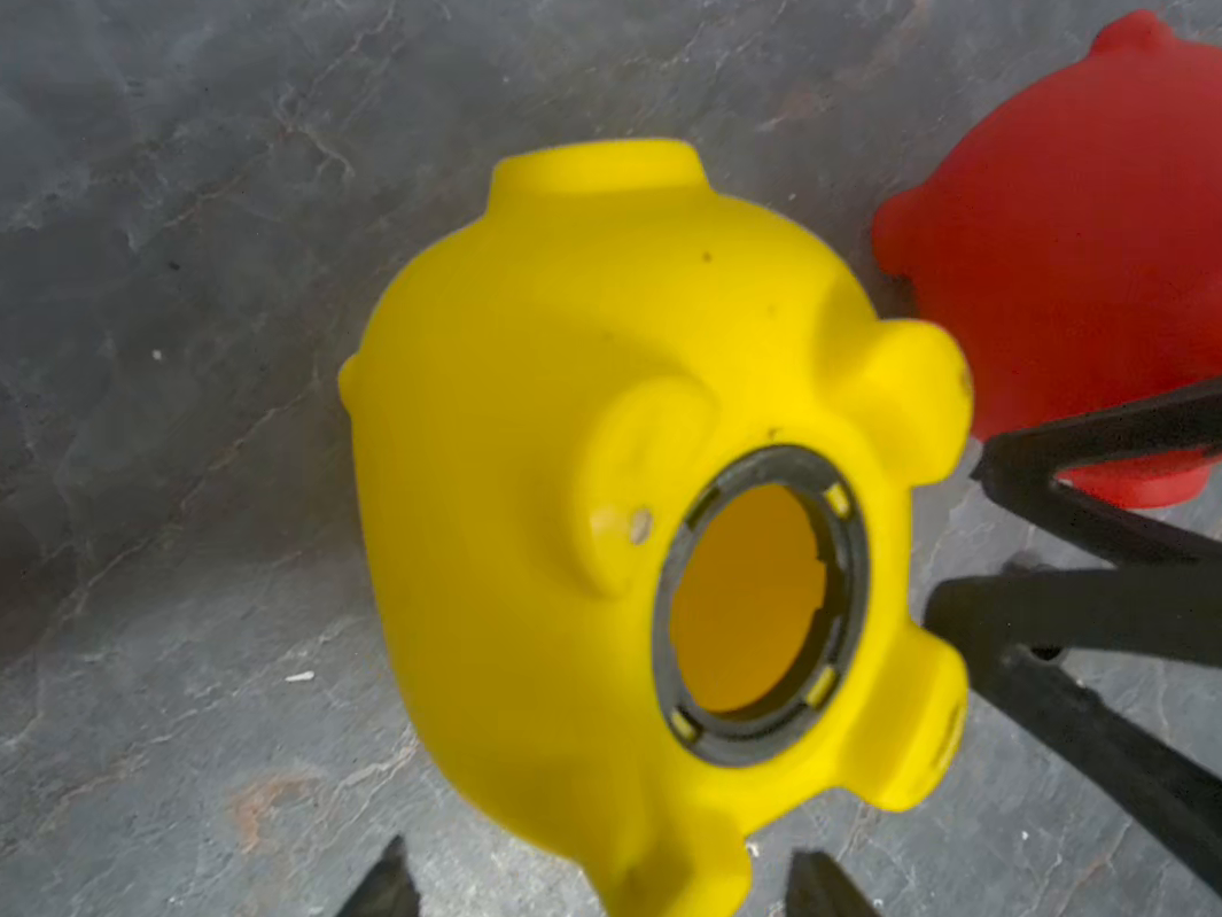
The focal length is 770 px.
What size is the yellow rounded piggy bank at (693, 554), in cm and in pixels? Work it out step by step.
Physical span ~ 11.8 cm
Opposite edges: (389, 288), (941, 772)
Span in pixels = sqrt((941 - 389)**2 + (772 - 288)**2) = 734 px
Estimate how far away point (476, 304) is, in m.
0.108
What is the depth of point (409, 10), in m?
0.193
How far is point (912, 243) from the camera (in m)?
0.243
